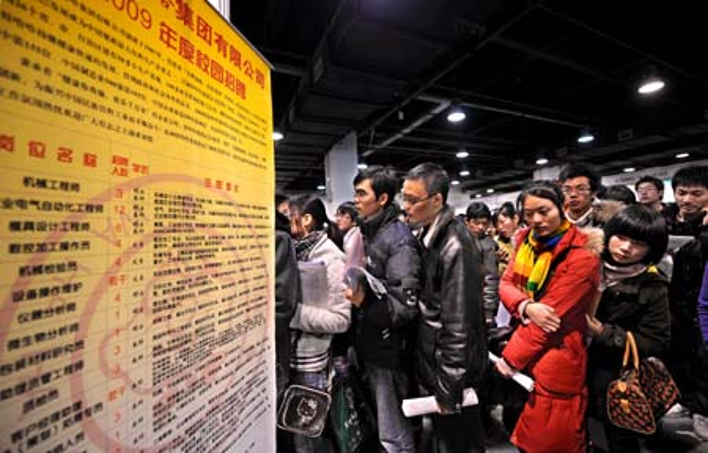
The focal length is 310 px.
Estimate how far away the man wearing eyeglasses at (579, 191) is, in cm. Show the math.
Edge pixels: (579, 163), (580, 226)
Real span: about 39.5 cm
Apparent span = sqrt((580 - 579)^2 + (226 - 163)^2) = 63 px
Depth = focal length * real span / apparent span = 310 * 39.5 / 63 = 194.4 cm
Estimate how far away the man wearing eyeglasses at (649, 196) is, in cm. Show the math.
Edge pixels: (654, 176), (654, 210)
Real span: about 27.7 cm
Apparent span = 210 - 176 = 34 px
Depth = focal length * real span / apparent span = 310 * 27.7 / 34 = 252.6 cm
